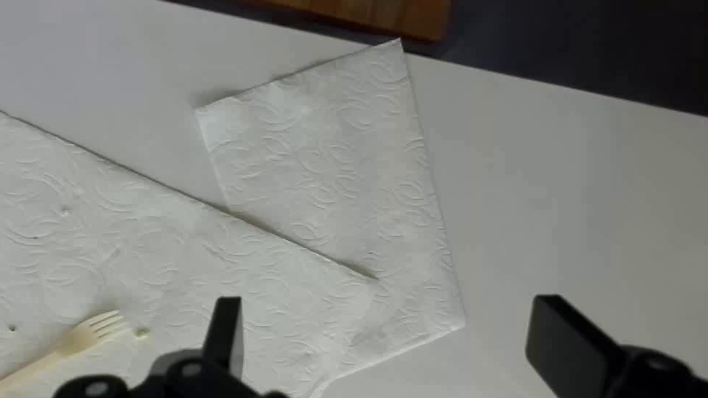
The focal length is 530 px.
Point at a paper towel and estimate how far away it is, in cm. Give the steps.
Position in the image: (314, 138)
Endpoints: (296, 74), (393, 353)
Apparent span = sqrt((393 - 296)**2 + (353 - 74)**2) = 295 px
Physical span ~ 27.5 cm
Distance from the camera = focal length * physical span / apparent span = 530 * 27.5 / 295 = 49.4 cm
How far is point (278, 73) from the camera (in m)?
0.431
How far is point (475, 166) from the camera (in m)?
0.486
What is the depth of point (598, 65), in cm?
138.4
